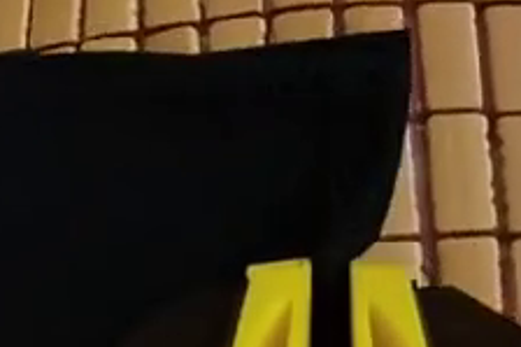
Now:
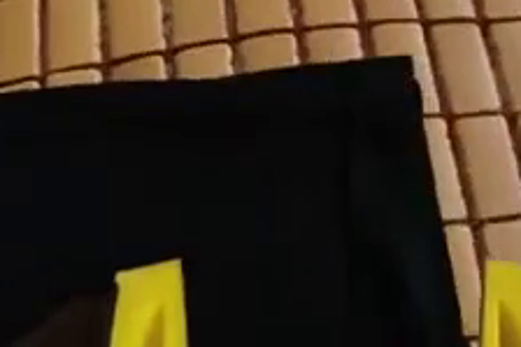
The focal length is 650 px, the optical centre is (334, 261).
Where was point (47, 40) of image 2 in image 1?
[87, 4]
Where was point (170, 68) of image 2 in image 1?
[203, 41]
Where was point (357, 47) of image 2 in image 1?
[395, 26]
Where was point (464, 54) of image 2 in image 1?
[518, 42]
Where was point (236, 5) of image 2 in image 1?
out of view
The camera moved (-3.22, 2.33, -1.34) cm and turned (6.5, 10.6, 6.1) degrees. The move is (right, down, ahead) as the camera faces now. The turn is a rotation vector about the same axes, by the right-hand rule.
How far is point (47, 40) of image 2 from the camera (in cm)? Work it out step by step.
Match in image 1: (87, 4)
Lens distortion: too large to triangulate
Depth by eye ≈ 21.3 cm
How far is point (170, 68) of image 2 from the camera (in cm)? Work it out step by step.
Match in image 1: (203, 41)
Lens distortion: too large to triangulate
Depth by eye ≈ 21.5 cm
